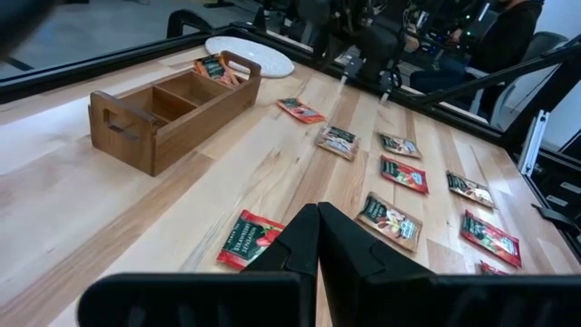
Q1. Distance, please: fingertips to the red sachet near (485, 235). Give it in metres. Roughly is fine.
A1. About 0.37 metres

Q2. Distance, please: fingertips to the small wooden box near (152, 123). Give it in metres. Roughly is fine.
A2. About 0.21 metres

